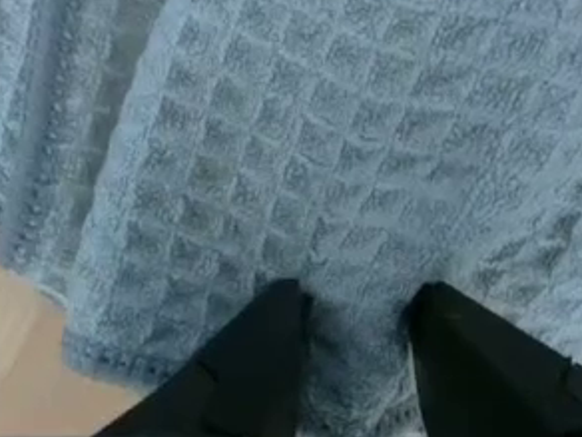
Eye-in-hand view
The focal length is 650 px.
[request] How far would I have to move to get from the point at <567, 212> to the grey towel located at <405, 94> in a straight line, in centimetres? Digits only.
[reply] 3.4
[request] the depth at the grey towel located at <405, 94>, in centimetres? Digits only.
[reply] 9.1
[request] Guess how far the point at <521, 54> is from the lens. Report lengths in centimetres. Digits only.
[reply] 9.1
[request] Any idea how far the point at <509, 142> is from the point at <14, 226>, in centimetres? Digits only.
[reply] 8.2
[request] Is the distance from the camera to the point at <14, 226> smaller than the distance from the camera to the point at <288, 38>? (Y/N)
[reply] N.
